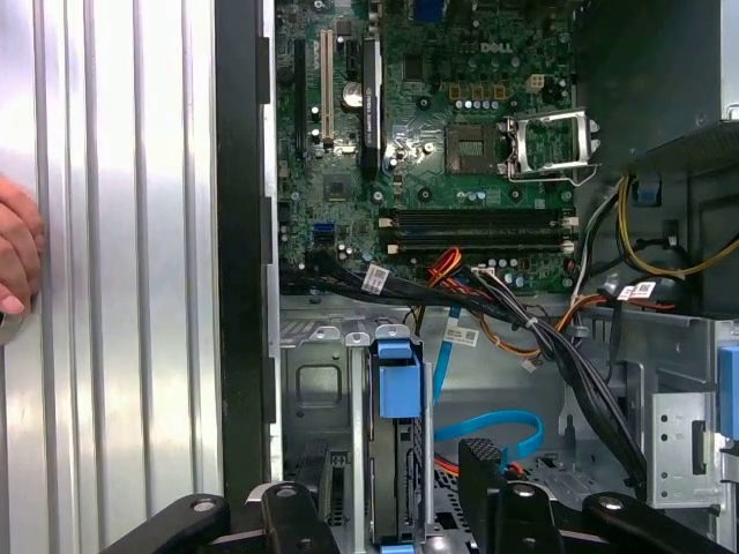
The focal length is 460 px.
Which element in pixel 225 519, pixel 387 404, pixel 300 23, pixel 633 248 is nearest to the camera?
pixel 225 519

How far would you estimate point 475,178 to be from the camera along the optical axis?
375 millimetres

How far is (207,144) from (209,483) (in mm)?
286

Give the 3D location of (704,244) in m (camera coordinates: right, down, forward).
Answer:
(0.282, -0.032, 0.378)

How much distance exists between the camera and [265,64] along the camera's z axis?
0.21 meters

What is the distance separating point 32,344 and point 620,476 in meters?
0.47

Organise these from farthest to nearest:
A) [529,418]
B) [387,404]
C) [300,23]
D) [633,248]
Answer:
[633,248] > [300,23] > [529,418] > [387,404]

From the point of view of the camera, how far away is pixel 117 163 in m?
0.38

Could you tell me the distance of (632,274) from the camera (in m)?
0.39

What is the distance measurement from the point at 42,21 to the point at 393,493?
1.477ft

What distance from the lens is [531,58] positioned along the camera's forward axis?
37.6 centimetres

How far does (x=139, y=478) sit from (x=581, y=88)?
494 millimetres

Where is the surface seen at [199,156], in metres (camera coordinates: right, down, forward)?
(-0.140, -0.105, 0.382)

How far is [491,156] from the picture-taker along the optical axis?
0.37 m

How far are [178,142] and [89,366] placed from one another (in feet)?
0.66

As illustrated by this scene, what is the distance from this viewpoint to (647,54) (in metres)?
0.30

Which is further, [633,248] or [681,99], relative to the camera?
[633,248]

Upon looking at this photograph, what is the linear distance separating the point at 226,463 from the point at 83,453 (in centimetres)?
24.9

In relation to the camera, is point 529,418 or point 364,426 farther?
point 529,418

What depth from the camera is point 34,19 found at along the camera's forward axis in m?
0.37

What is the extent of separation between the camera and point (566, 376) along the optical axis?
30.2cm

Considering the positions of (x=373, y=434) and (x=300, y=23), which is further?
(x=300, y=23)

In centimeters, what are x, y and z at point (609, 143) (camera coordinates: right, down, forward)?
(18.2, -10.4, 34.1)
